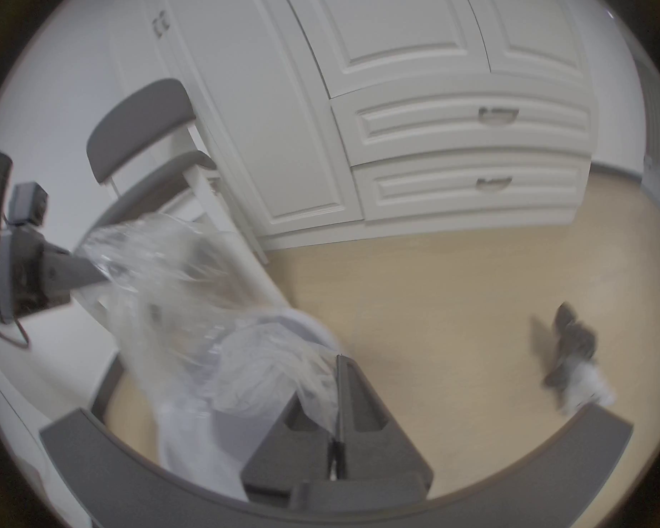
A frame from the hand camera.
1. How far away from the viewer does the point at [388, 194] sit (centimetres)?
50.5 centimeters.
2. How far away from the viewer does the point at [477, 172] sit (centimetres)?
38.3 centimeters.
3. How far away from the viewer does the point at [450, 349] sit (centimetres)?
30.1 centimeters.
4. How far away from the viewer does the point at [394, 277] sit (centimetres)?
48.5 centimeters.
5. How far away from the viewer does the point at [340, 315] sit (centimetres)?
45.5 centimeters.
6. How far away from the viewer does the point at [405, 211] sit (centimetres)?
52.6 centimeters.
